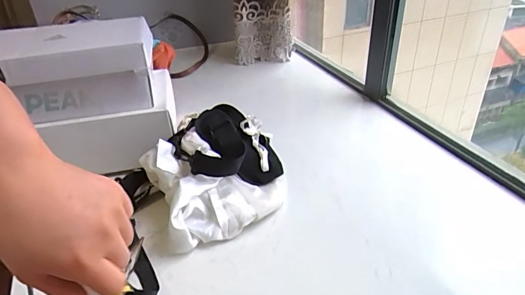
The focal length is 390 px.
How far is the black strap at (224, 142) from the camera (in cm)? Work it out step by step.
Edge pixels: (200, 113), (269, 183)
True size: about 19.0 cm
Apparent size = sqrt((269 - 200)^2 + (183 - 113)^2) = 98 px
Depth = focal length * true size / apparent size = 390 * 19.0 / 98 = 75.6 cm
